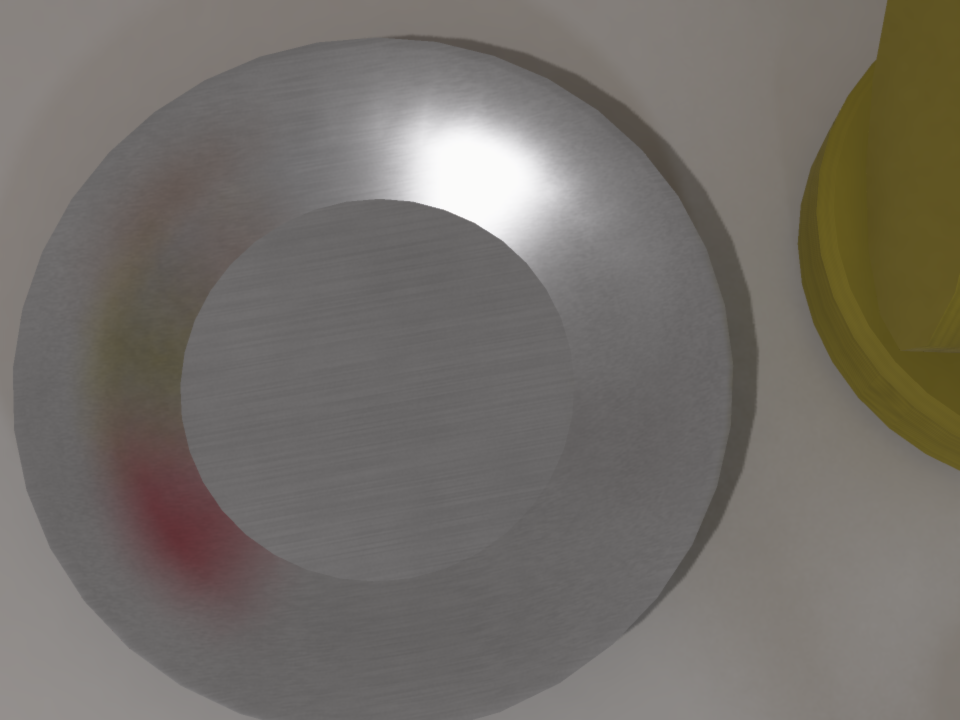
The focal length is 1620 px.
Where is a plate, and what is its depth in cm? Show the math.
Pixel: (372, 384)
Edge pixels: (13, 378), (732, 378)
Span in the image = 732 − 13 = 719 px
Actual span ≈ 19.9 cm
Distance = focal length × actual span / span in the image = 1620 × 19.9 / 719 = 44.8 cm
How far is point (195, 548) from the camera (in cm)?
45.2
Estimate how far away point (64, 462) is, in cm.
44.8
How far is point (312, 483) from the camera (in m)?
0.462
